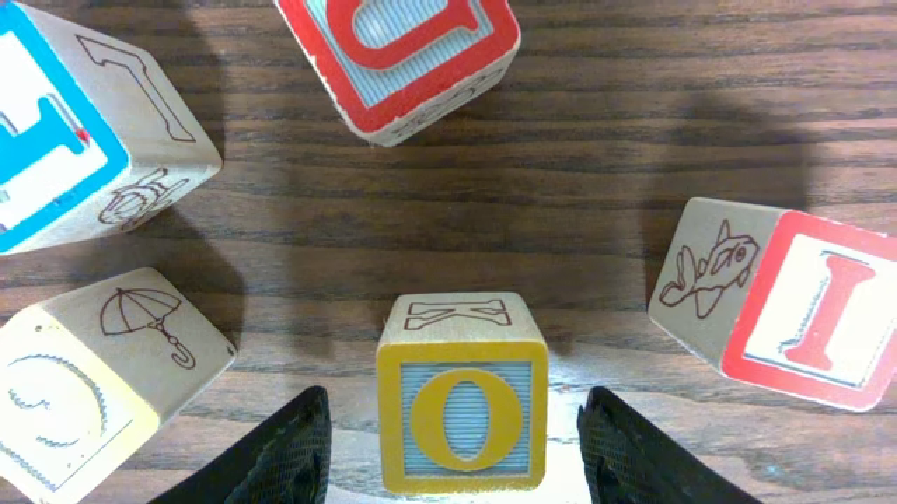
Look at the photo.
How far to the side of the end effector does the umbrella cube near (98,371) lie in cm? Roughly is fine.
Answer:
6 cm to the left
